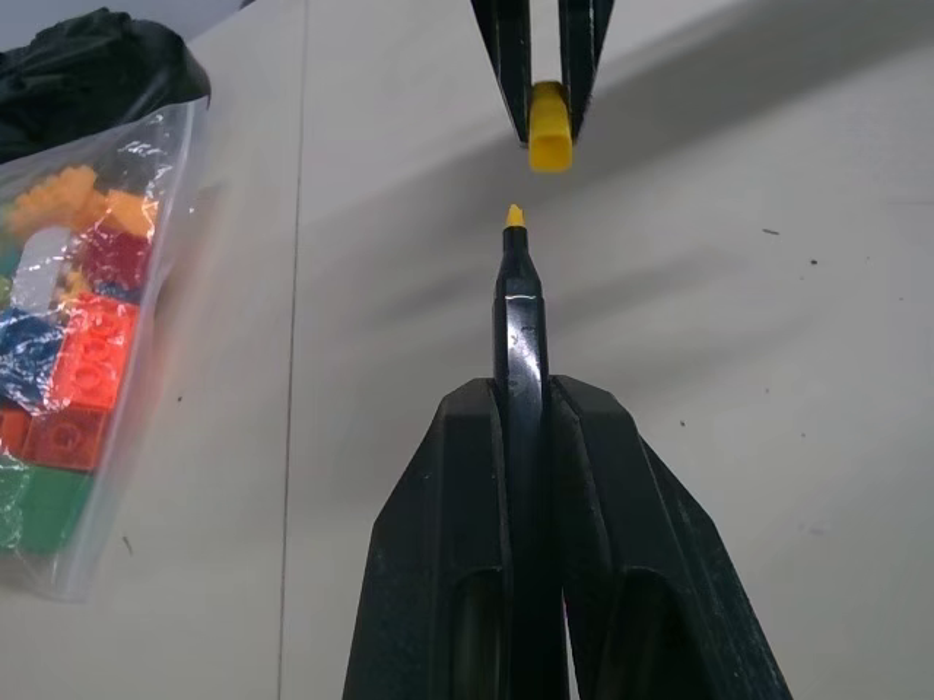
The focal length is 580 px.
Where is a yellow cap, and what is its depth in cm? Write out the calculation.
Pixel: (549, 120)
Endpoints: (530, 126), (569, 126)
Apparent size = 569 - 530 = 39 px
True size ≈ 1.0 cm
Distance from the camera = focal length · true size / apparent size = 580 · 1.0 / 39 = 14.9 cm
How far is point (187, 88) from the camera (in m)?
0.464
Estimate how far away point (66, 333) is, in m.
0.314
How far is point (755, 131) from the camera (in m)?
0.226
